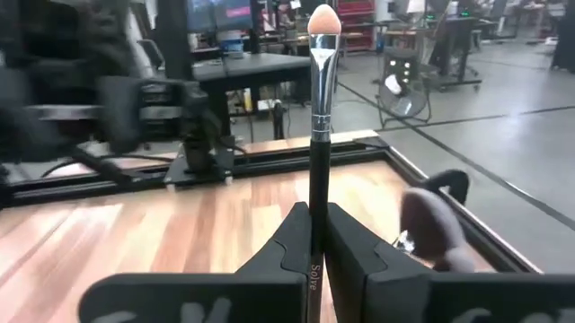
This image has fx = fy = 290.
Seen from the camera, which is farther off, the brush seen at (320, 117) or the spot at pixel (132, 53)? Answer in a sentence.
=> Of the brush seen at (320, 117) and the spot at pixel (132, 53), the one sitting further away is the spot at pixel (132, 53).
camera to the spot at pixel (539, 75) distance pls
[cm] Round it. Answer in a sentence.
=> In camera coordinates, the spot at pixel (539, 75) has a depth of 416 cm.
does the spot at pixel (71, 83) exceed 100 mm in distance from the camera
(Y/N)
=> Y.
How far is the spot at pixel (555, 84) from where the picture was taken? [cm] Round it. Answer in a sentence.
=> The distance between the lens and the spot at pixel (555, 84) is 372 cm.
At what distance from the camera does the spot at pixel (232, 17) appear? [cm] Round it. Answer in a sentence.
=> The spot at pixel (232, 17) lies at roughly 74 cm from the camera.
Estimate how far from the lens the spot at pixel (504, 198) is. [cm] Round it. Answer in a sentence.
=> The depth of the spot at pixel (504, 198) is 183 cm.
